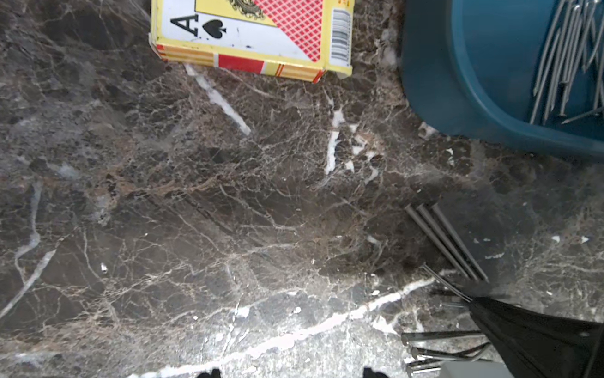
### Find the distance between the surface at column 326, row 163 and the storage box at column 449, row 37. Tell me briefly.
Somewhere around 0.088 meters.

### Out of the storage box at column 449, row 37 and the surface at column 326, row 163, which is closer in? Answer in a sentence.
The storage box at column 449, row 37 is closer.

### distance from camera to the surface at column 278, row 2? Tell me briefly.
Estimated at 0.174 meters.

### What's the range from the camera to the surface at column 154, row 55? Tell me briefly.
Somewhere near 0.175 meters.

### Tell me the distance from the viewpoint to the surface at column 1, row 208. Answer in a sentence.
Its depth is about 0.155 meters.

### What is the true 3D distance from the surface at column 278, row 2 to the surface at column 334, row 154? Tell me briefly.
Just about 0.084 meters.

